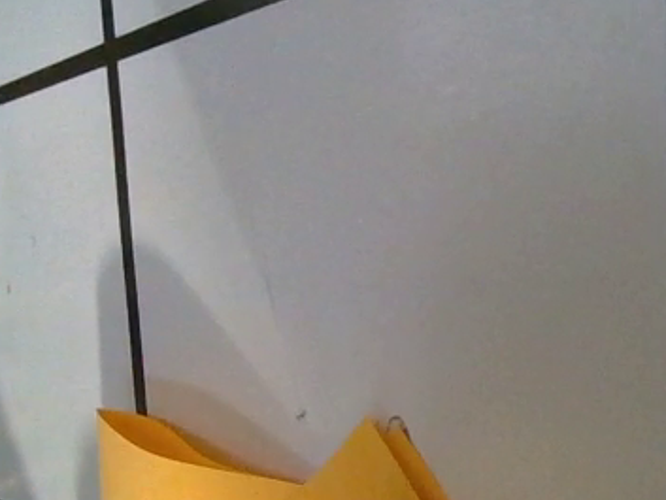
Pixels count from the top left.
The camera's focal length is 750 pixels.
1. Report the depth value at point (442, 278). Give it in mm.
Approximately 86 millimeters.
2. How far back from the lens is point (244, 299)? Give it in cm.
It's roughly 11 centimeters from the lens.
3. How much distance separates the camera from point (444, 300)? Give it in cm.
Estimated at 9 centimeters.
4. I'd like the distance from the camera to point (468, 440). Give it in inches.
Estimated at 3 inches.
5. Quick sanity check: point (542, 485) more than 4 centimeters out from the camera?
Yes.
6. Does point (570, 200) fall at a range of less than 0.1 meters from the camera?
Yes.
